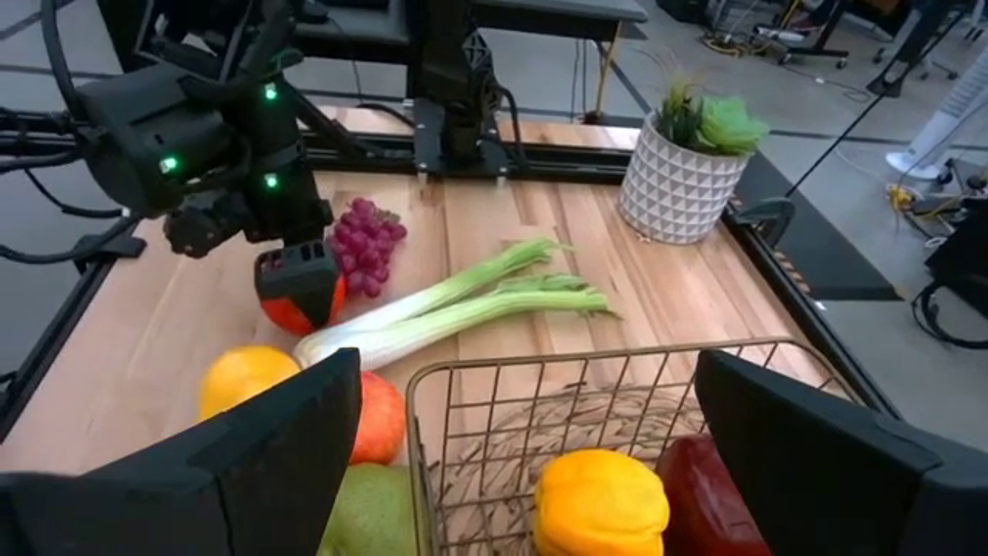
Operator: To put a marker next to the long green-white leek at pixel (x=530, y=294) on the side nearest the orange at pixel (x=252, y=368), should it go on the left or right of the long green-white leek in the photo?
(A) right
(B) left
Robot: (B)
Operator: Which direction, left or right as seen by the camera, moves the orange at pixel (x=252, y=368) horizontally farther from the long green-white leek?
(A) right
(B) left
Robot: (B)
Operator: Reading the picture downward from its upper edge, which comes last, the long green-white leek or the red apple?
(A) the red apple
(B) the long green-white leek
Robot: (A)
Operator: If a waterline drawn on the image rose steadily from its bottom edge, which of the long green-white leek or the red apple would it reach last?
(A) the red apple
(B) the long green-white leek
Robot: (B)
